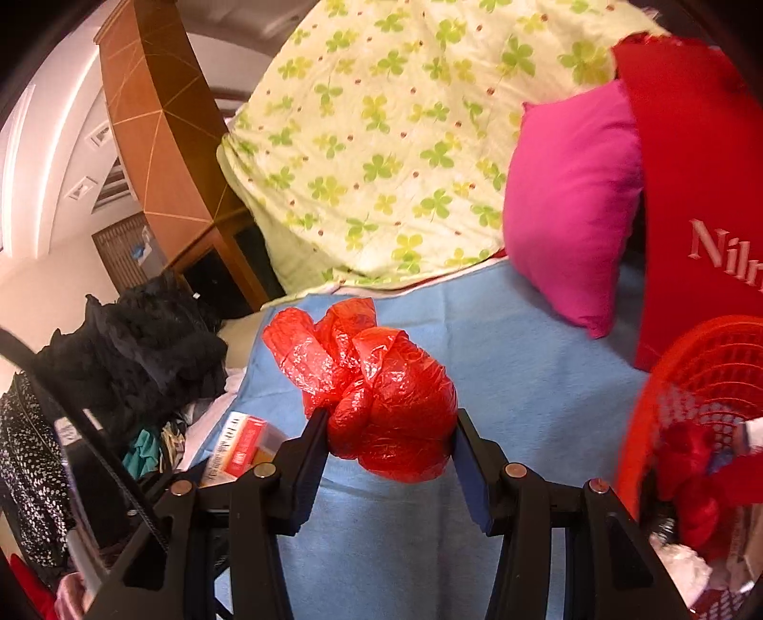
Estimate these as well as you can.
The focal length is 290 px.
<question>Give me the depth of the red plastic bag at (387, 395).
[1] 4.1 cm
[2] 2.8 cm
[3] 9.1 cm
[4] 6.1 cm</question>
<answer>[3] 9.1 cm</answer>
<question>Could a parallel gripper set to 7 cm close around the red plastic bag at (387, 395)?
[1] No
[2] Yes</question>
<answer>[2] Yes</answer>
